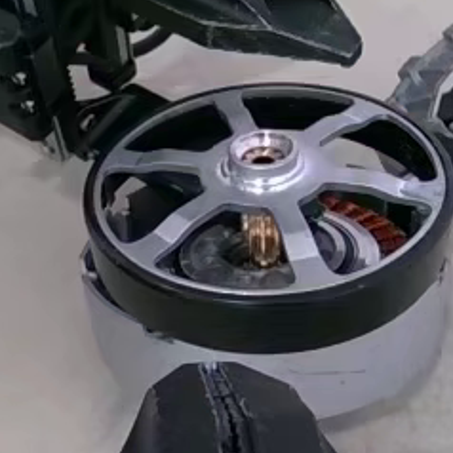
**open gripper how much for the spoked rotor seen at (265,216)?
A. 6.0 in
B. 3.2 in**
B

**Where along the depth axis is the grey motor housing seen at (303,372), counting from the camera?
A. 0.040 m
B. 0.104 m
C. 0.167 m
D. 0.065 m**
C

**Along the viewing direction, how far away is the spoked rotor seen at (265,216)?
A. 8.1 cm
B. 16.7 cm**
B

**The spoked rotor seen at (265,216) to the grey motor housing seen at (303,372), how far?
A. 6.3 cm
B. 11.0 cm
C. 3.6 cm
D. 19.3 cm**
C

